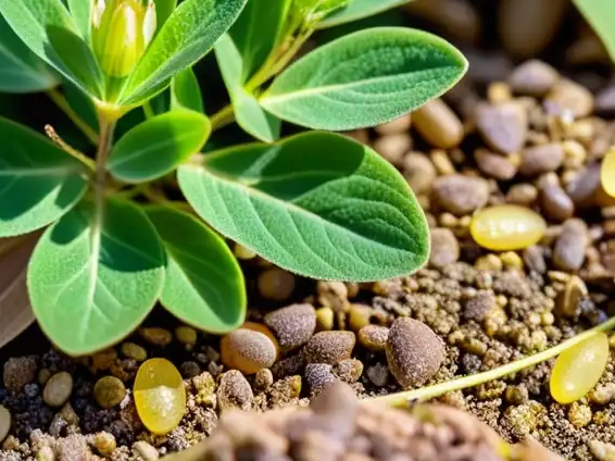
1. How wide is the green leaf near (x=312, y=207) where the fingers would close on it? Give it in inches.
0.5 in
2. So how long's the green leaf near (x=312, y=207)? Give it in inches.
0.8 in
